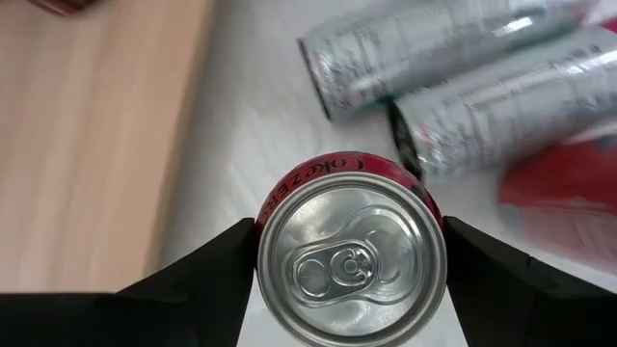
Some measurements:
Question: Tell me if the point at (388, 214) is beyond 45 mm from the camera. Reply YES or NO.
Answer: YES

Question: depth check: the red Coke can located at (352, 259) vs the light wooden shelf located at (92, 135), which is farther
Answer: the light wooden shelf

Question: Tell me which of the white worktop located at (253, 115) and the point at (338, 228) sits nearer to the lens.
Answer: the point at (338, 228)

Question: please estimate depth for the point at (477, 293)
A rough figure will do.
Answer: 8 cm

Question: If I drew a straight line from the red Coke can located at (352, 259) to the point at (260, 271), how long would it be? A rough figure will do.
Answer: 3 cm

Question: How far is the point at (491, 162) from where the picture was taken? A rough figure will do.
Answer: 16 cm

